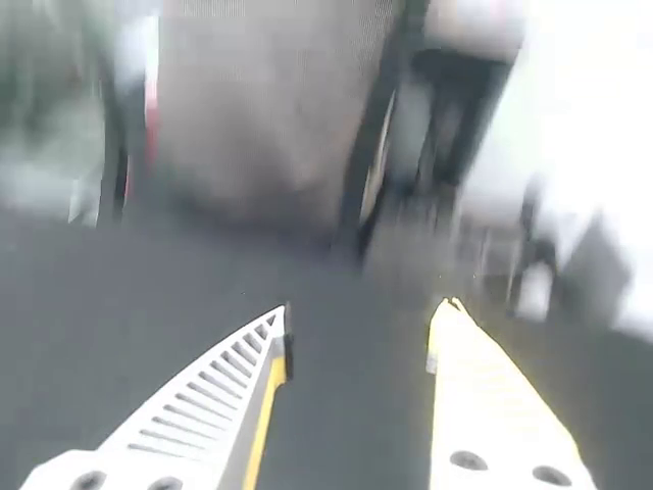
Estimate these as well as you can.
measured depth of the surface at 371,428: 32.0 centimeters
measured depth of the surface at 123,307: 37.3 centimeters
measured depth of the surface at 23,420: 29.3 centimeters
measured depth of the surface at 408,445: 31.4 centimeters
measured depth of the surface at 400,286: 43.7 centimeters
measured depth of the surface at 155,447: 7.7 centimeters
